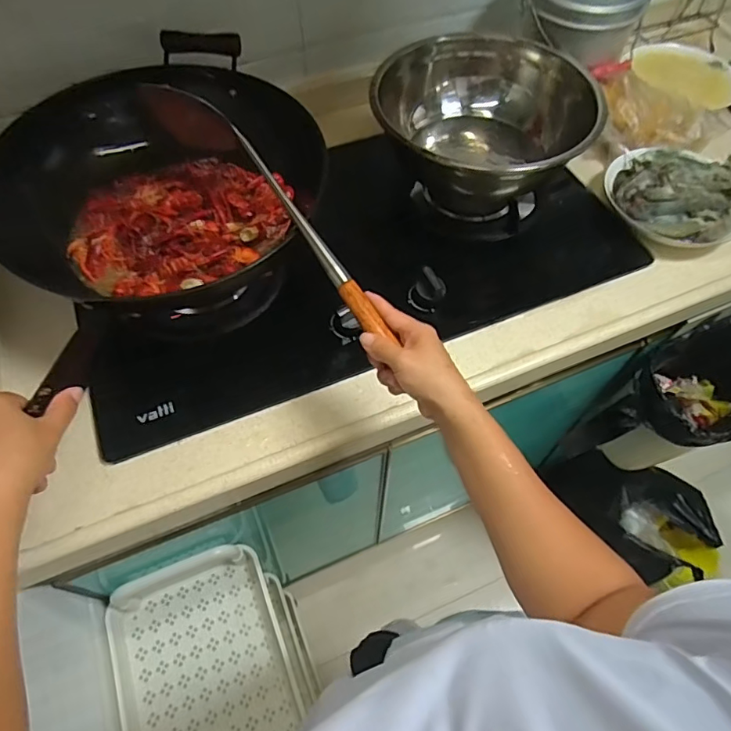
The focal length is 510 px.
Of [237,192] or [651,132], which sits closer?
[237,192]

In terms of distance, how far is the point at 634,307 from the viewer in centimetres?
66.0

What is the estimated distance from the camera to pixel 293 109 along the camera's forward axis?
2.005 feet

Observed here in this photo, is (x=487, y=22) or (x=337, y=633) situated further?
(x=337, y=633)

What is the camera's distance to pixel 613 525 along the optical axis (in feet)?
3.42

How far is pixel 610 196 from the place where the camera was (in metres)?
0.73

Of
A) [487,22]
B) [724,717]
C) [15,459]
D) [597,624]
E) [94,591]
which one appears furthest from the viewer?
[487,22]

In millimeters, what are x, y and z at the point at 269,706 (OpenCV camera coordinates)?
(-127, 452, 673)

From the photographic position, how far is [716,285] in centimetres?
67.9

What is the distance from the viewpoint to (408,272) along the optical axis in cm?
79.6

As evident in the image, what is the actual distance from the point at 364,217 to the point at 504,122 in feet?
0.80

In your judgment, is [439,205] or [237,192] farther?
[439,205]

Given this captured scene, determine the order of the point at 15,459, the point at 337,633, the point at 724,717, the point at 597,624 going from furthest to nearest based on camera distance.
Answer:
the point at 337,633 > the point at 597,624 > the point at 15,459 > the point at 724,717

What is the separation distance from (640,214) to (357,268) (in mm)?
407

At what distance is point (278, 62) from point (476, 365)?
60.2cm

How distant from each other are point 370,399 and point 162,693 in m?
0.49

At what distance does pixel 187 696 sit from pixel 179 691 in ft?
0.04

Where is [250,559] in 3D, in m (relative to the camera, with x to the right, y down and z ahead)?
(-0.168, 0.285, 0.745)

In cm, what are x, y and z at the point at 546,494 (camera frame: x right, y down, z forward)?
(13.9, 9.9, 39.0)

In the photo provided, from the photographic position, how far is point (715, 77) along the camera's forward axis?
896 mm

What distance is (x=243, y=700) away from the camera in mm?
677

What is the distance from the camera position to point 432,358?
411 mm

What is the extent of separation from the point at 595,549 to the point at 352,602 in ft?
3.20
